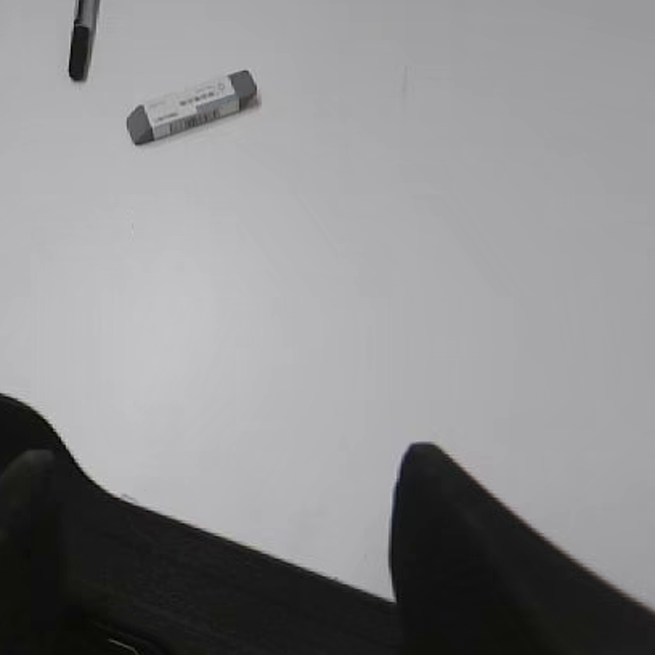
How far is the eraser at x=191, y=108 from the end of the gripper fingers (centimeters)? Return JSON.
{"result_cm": 29.1}
